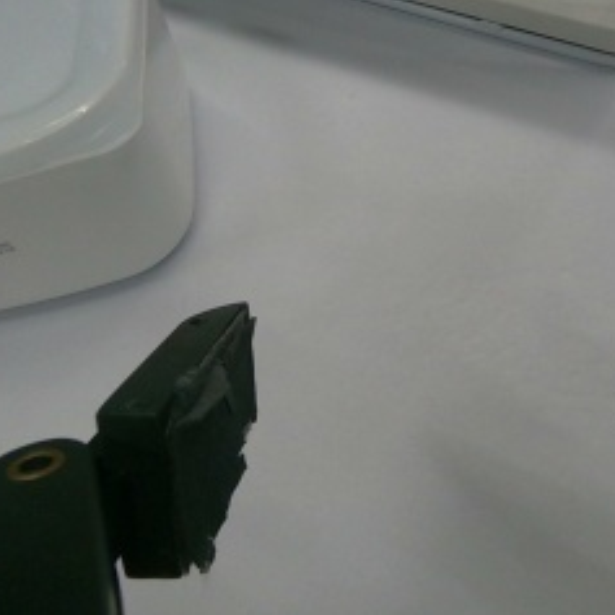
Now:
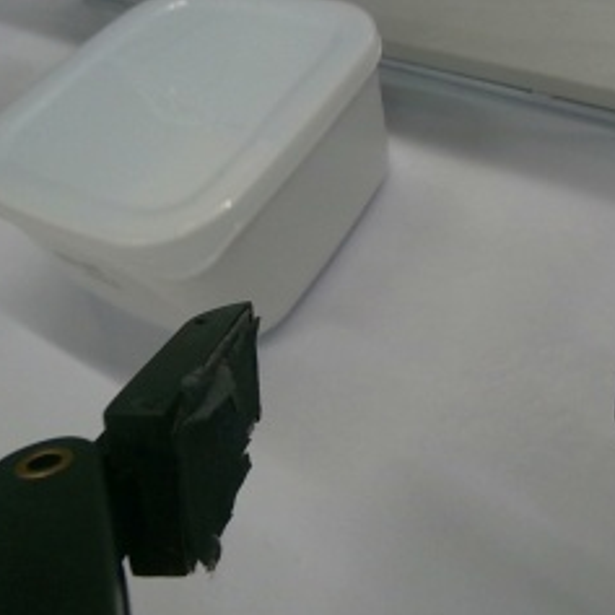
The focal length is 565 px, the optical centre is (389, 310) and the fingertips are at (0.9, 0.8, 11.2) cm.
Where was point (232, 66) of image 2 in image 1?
out of view
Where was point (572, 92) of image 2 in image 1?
[521, 20]
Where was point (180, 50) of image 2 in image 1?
out of view
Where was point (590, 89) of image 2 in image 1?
[539, 17]
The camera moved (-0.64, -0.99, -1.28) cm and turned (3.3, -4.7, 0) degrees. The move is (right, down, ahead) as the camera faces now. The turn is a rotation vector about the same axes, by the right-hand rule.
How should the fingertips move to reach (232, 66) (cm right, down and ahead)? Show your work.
Same point in image 1: out of view, so can't triangulate
Estimated depth ≈ 19.5 cm
Right of the camera = (x − centre x) × depth ÷ focal length = (232 − 389) × 19.5 ÷ 565 = -5.4 cm
Down from the camera = (y − centre y) × depth ÷ focal length = (66 − 310) × 19.5 ÷ 565 = -8.4 cm
From the fingertips = (right, down, depth) − fingertips = (-5.4, -8.4, 19.5) − (0.9, 0.8, 11.2) = (-6.3, -9.2, 8.3) cm
Is that point where the fingertips would close? no
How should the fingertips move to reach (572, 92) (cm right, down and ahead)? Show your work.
Same point in image 1: (521, 20)
Lens distortion: small
With the camera's turn undone = (521, 20) rotated by (-3.3, 4.7, 0) degrees = (567, 54)
Parallax in y = 54 − 92 = -38 px
Pixels from centre = 54 − 310 = -256 px
Depth = (focal length × move down − pixels from centre × move ahead) ÷ parallax = (565 × (-0.99) − (-256) × (-1.28)) ÷ (-38) = (-559.35 − 327.68) ÷ (-38) = -887.03 ÷ (-38) = 23.3 cm
Right of the camera = (x − centre x) × depth ÷ focal length = (572 − 389) × 23.3 ÷ 565 = 7.5 cm
Down from the camera = (y − centre y) × depth ÷ focal length = (92 − 310) × 23.3 ÷ 565 = -9.0 cm
From the fingertips = (right, down, depth) − fingertips = (7.5, -9.0, 23.3) − (0.9, 0.8, 11.2) = (6.6, -9.8, 12.1) cm
Is that point where the fingertips would close? no
